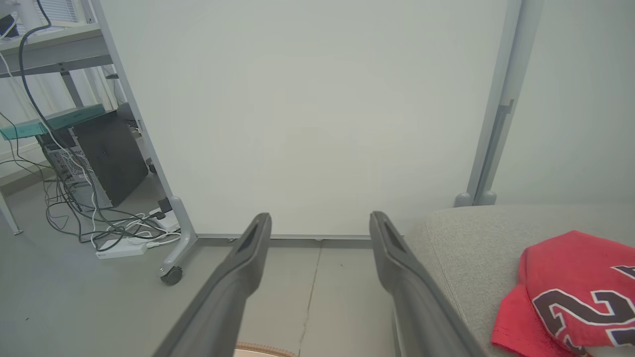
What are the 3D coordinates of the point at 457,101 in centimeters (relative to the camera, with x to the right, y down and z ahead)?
(35.3, -19.2, 60.6)

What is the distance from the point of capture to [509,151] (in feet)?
2.13

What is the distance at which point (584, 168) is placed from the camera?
2.104ft

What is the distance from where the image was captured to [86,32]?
671mm

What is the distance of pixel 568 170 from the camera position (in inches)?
25.61

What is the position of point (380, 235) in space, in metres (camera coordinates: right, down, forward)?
(0.024, 0.022, 0.093)

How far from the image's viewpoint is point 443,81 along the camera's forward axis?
58.8cm

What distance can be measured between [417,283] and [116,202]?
67.11 inches

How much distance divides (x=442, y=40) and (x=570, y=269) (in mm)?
514

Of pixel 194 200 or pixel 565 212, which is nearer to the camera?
pixel 565 212

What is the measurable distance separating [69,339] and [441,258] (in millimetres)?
955

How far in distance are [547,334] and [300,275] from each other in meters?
0.63

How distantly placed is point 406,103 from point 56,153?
5.114 feet

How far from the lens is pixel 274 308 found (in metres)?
0.68

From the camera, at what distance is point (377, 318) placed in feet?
2.03

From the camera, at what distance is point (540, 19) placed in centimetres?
50.7

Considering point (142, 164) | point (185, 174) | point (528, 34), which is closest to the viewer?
point (528, 34)

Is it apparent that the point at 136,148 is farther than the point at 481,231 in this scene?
Yes

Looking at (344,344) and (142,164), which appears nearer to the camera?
(344,344)

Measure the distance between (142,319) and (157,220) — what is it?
53.9 centimetres

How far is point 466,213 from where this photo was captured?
44.7 centimetres

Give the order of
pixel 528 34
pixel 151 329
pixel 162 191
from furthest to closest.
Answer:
pixel 162 191 → pixel 151 329 → pixel 528 34

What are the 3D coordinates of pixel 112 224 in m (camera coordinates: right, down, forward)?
(-0.962, 0.217, 1.140)
